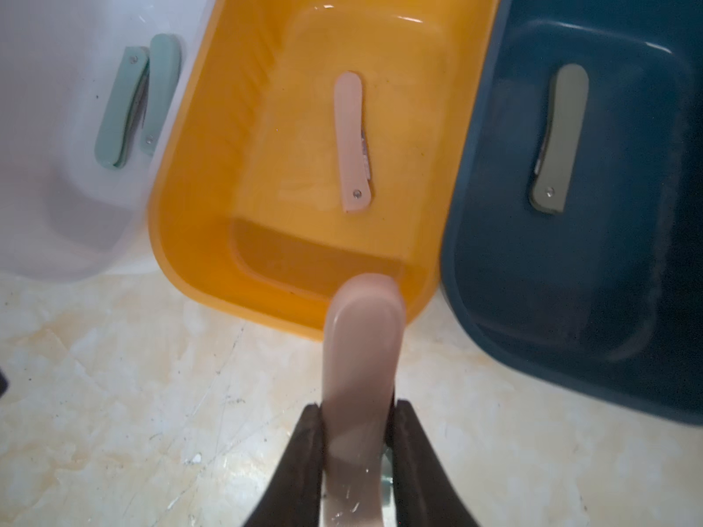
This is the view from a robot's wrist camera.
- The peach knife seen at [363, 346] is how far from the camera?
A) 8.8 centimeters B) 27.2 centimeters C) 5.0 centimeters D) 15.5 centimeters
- A) 8.8 centimeters
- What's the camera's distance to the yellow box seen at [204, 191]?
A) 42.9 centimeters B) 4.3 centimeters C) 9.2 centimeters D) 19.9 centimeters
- D) 19.9 centimeters
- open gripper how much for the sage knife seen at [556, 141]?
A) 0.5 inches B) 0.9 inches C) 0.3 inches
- B) 0.9 inches
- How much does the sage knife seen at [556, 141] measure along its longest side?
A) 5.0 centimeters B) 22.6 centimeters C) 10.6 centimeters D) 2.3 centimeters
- C) 10.6 centimeters
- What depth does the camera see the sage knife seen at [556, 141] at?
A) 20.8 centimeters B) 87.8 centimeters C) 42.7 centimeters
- A) 20.8 centimeters
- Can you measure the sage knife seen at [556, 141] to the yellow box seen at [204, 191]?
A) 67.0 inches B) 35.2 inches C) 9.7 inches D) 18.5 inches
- C) 9.7 inches
